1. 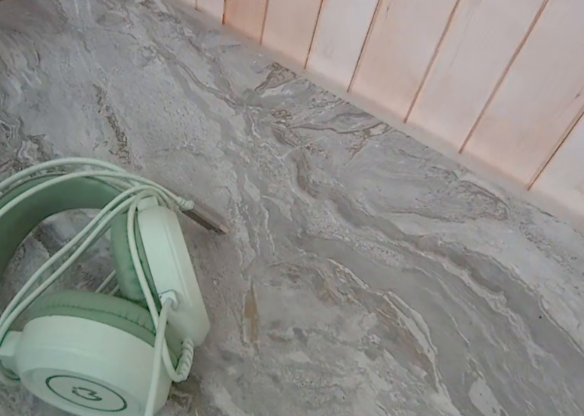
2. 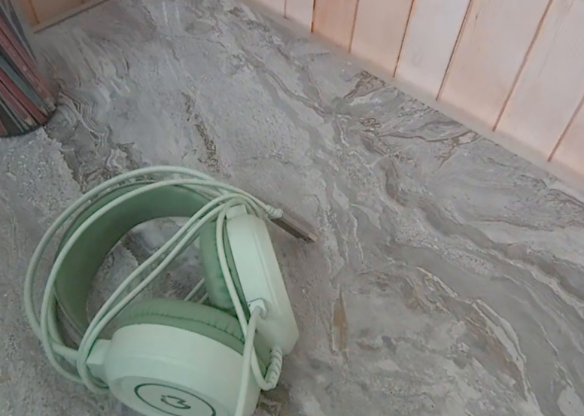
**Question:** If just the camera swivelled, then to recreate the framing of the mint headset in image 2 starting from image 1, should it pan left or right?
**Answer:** Left

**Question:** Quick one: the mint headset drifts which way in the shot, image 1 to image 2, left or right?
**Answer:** Right

